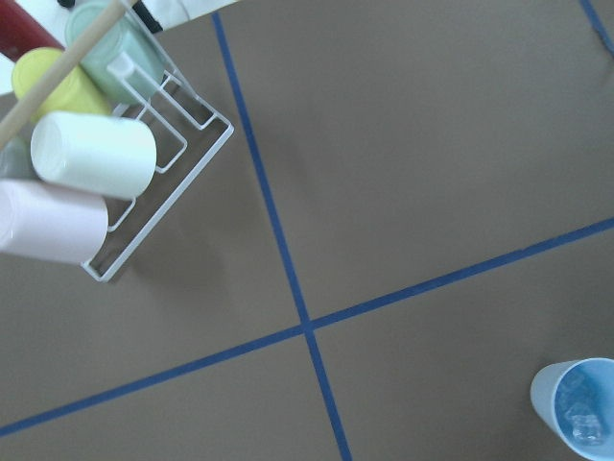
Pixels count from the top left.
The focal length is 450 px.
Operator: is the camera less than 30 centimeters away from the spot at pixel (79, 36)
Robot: No.
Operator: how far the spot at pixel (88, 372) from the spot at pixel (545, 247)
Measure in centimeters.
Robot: 50.4 centimeters.
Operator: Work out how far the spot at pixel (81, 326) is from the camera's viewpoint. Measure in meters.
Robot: 0.503 meters.
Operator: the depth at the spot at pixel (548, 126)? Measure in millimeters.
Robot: 477 millimeters.
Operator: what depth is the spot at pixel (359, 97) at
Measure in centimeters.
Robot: 51.2 centimeters.
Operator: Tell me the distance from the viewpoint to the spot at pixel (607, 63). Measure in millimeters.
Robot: 481 millimeters.
